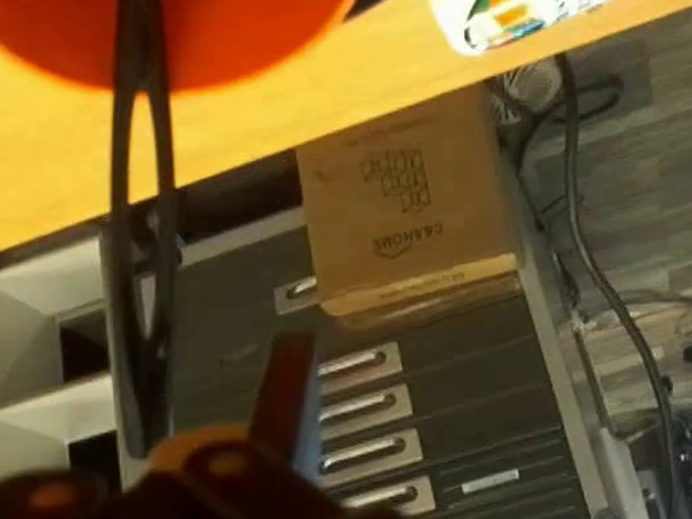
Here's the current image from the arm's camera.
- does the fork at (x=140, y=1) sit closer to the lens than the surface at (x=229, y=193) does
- Yes
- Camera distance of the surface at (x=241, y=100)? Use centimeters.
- 44.3 cm
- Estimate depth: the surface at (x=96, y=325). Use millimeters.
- 1998 mm
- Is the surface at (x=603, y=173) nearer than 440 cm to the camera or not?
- Yes
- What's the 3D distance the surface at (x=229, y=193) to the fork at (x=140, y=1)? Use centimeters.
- 142.5 cm
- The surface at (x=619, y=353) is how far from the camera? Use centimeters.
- 269.3 cm
